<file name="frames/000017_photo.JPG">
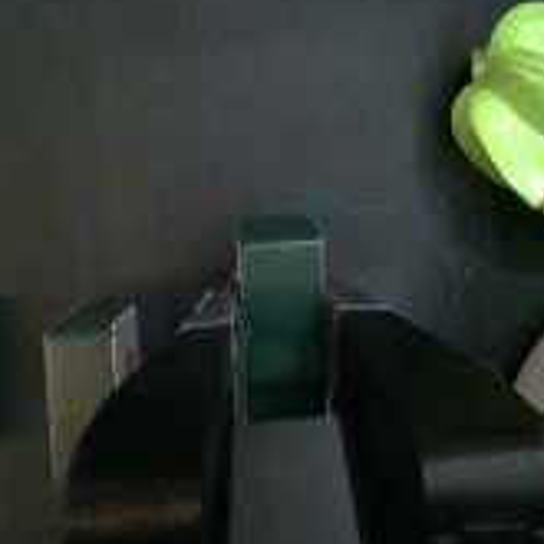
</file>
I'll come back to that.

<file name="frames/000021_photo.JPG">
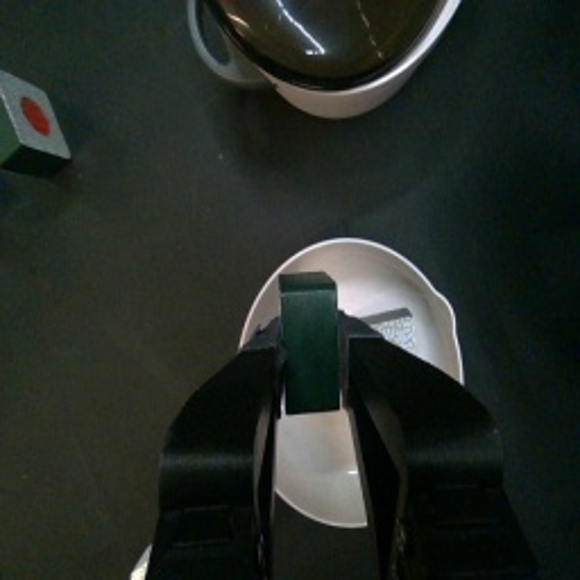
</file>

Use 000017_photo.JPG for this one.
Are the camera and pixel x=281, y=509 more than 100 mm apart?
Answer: Yes
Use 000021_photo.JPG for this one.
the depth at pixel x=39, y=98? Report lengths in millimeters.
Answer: Depth: 220 mm.
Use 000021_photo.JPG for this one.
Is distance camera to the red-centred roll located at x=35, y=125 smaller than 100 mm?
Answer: No
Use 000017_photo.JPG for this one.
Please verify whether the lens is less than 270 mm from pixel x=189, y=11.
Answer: Yes
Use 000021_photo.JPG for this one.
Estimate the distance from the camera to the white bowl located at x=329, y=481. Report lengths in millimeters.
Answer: It's roughly 212 mm from the lens.
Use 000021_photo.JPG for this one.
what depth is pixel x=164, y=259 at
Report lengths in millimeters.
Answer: Close to 226 mm.
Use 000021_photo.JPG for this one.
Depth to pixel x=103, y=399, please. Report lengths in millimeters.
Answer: Maybe 236 mm.
